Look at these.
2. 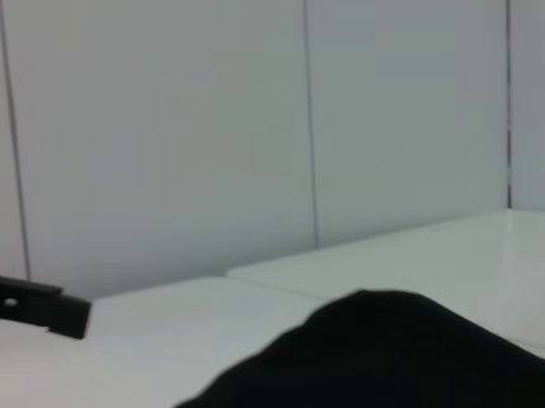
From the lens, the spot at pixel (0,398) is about 56 centimetres away.
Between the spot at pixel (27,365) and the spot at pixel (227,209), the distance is 42 centimetres.
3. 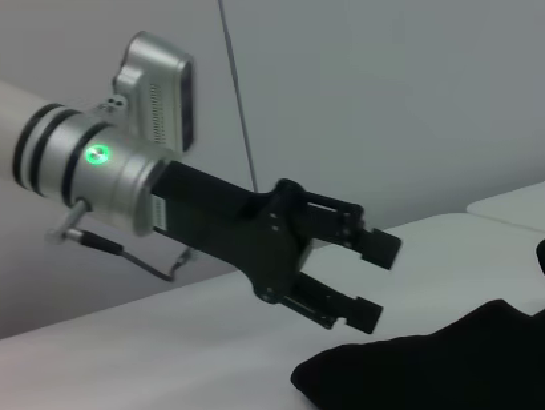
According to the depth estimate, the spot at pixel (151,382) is 58 centimetres from the camera.
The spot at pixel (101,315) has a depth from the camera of 76 centimetres.
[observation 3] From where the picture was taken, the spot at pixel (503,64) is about 93 centimetres away.
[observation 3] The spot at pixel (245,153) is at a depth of 85 centimetres.
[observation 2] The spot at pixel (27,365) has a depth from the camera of 63 centimetres.
